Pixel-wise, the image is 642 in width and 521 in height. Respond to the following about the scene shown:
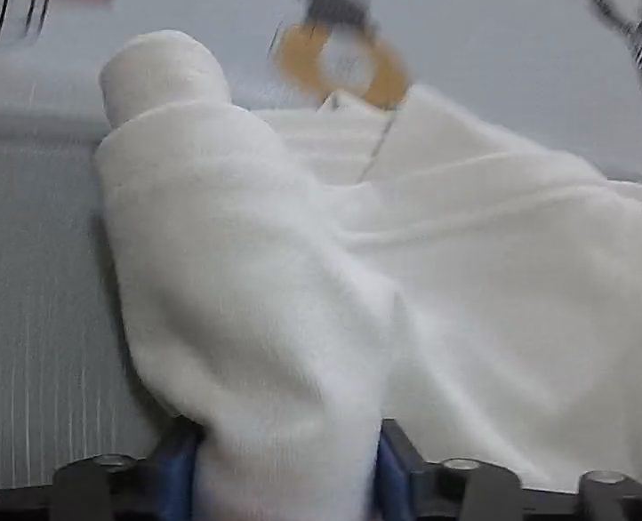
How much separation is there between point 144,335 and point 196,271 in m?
0.022

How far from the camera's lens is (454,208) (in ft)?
0.671

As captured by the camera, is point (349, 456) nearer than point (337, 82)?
Yes

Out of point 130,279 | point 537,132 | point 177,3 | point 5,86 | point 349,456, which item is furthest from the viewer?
point 537,132

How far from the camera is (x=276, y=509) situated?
128mm

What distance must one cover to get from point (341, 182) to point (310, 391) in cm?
8.8

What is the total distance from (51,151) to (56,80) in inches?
1.12

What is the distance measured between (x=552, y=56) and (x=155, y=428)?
0.282 m

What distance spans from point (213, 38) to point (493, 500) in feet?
0.674

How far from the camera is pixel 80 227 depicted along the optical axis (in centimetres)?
19.9

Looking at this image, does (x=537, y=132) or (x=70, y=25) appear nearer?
(x=70, y=25)

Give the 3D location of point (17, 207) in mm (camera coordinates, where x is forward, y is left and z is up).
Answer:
(192, 95, 17)

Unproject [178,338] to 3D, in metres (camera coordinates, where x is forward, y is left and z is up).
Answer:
(0.145, 0.032, -0.017)

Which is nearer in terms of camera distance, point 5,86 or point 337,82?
point 5,86

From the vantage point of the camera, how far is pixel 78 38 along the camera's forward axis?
8.71 inches

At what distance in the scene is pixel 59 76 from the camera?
0.213m

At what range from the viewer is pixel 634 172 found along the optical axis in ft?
1.079

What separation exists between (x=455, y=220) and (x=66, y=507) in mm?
150

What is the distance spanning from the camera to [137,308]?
0.501ft

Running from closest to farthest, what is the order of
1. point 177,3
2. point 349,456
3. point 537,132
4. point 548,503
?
point 548,503, point 349,456, point 177,3, point 537,132

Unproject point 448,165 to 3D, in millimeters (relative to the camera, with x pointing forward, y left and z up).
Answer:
(210, -41, 30)

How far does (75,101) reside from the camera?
0.212 meters

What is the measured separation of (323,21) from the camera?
270mm
